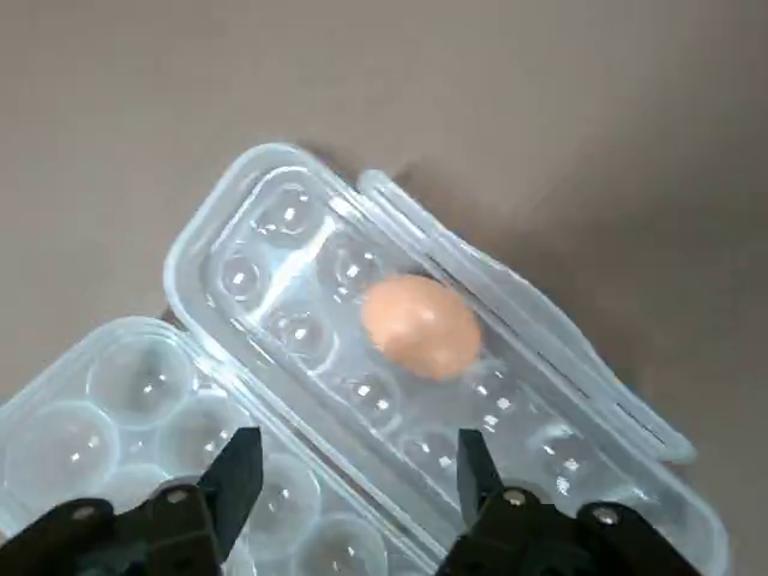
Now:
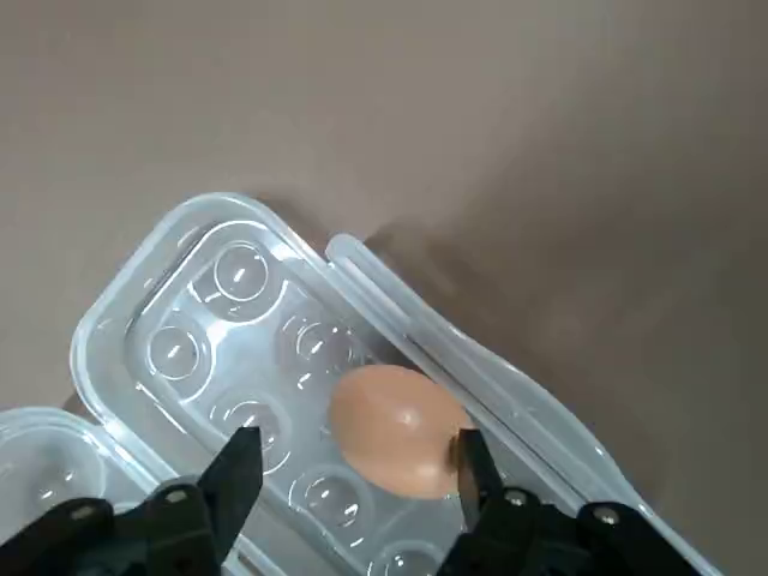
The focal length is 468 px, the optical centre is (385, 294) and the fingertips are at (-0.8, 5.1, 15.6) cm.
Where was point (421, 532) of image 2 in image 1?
[441, 418]
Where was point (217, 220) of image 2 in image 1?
[271, 167]
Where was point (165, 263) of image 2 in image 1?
[231, 203]
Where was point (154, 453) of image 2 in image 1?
[231, 357]
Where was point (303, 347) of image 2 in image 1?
[342, 269]
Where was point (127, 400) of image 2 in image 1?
[207, 315]
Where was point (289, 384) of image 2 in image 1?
[331, 299]
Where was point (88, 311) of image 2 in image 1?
[174, 243]
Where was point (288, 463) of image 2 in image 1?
[332, 365]
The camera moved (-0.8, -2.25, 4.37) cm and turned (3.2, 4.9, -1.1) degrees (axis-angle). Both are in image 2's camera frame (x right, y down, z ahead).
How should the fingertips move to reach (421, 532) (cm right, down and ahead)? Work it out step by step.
Match in image 1: (441, 418)
Lens distortion: small
With the camera's turn undone = (441, 418) rotated by (-3.2, -4.9, 1.1) degrees = (399, 446)
Disparity in y = 446 - 532 = -86 px
Pixels from centre = 446 - 294 = 152 px
Depth = (focal length × move down - pixels from centre × move ahead) / disparity = (468 × (-2.25) - 152 × 4.37) / (-86) = (-1053 - 664.24) / (-86) = -1717.24 / (-86) = 20.0 cm
Right of the camera = (x - centre x) × depth / focal length = (421 - 385) × 20.0 / 468 = 1.5 cm
Down from the camera = (y - centre y) × depth / focal length = (532 - 294) × 20.0 / 468 = 10.2 cm
From the fingertips = (right, down, depth) - fingertips = (1.5, 10.2, 20.0) - (-0.8, 5.1, 15.6) = (2.3, 5.1, 4.4) cm
Between the fingers? no
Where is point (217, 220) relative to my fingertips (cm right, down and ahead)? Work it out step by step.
Match in image 1: (271, 167)
Lens distortion: small
With the camera's turn undone = (271, 167) rotated by (-3.2, -4.9, 1.1) degrees = (232, 189)
Disparity in y = 189 - 220 = -31 px
Pixels from centre = 189 - 294 = -105 px
Depth = (focal length × move down - pixels from centre × move ahead) / disparity = (468 × (-2.25) - (-105) × 4.37) / (-31) = (-1053 - (-458.85)) / (-31) = -594.15 / (-31) = 19.2 cm
Right of the camera = (x - centre x) × depth / focal length = (217 - 385) × 19.2 / 468 = -6.9 cm
Down from the camera = (y - centre y) × depth / focal length = (220 - 294) × 19.2 / 468 = -3.0 cm
From the fingertips = (right, down, depth) - fingertips = (-6.9, -3.0, 19.2) - (-0.8, 5.1, 15.6) = (-6.1, -8.1, 3.6) cm
Between the fingers? no
